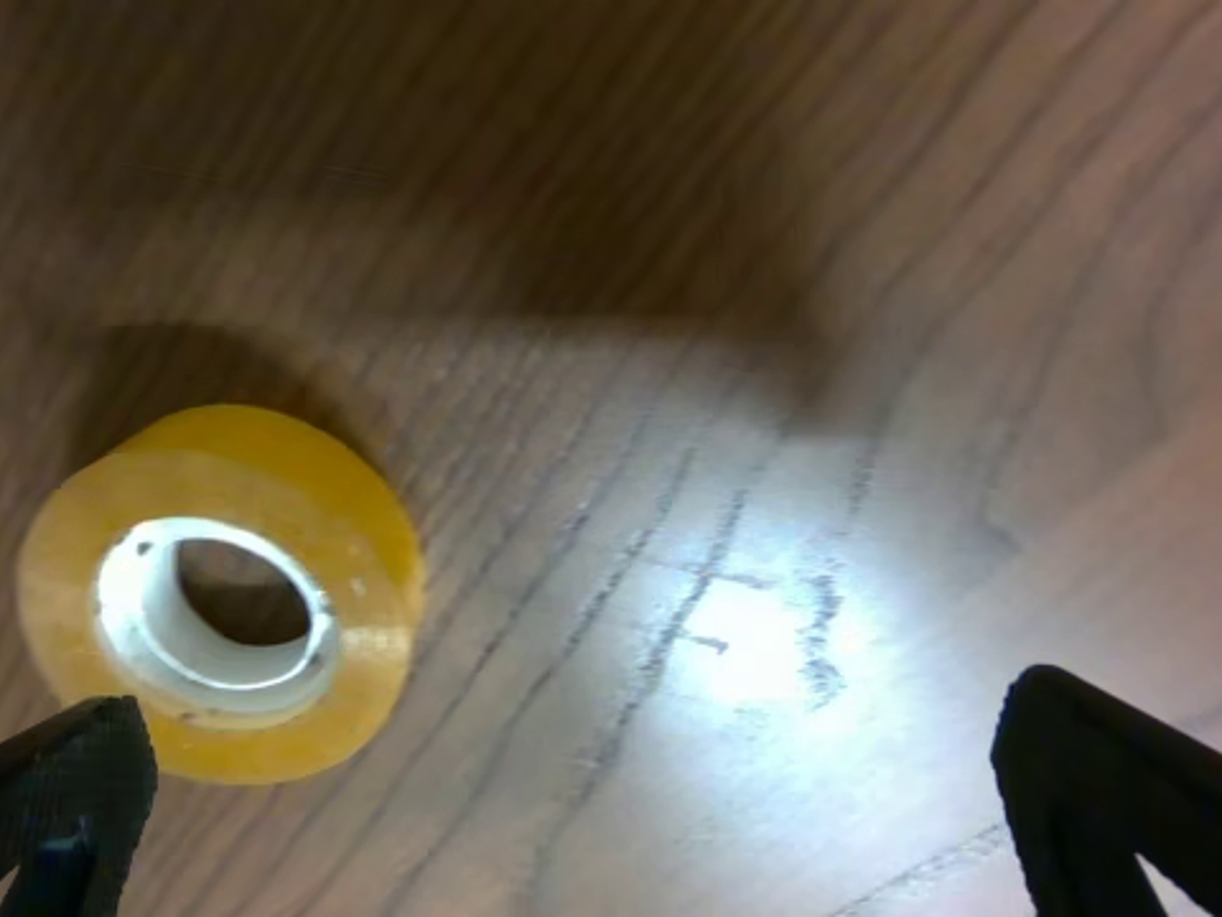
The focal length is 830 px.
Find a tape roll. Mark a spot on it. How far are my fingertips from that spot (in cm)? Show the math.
Where the fingertips would meet: at (540, 758), depth ≈ 9.5 cm
Tape roll: at (230, 475), depth ≈ 10.8 cm
Forward = object depth − fingertip depth = 10.8 − 9.5 = 1.3 cm
Right of the fingertips ≈ -4.1 cm
Down from the fingertips ≈ -3.2 cm
Distance = √(forward² + right² + down²) = √(1.3² + (-4.1)² + (-3.2)²) = 5.4 cm
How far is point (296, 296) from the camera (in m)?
0.12
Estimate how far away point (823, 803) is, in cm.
14.8
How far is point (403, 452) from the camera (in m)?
0.12
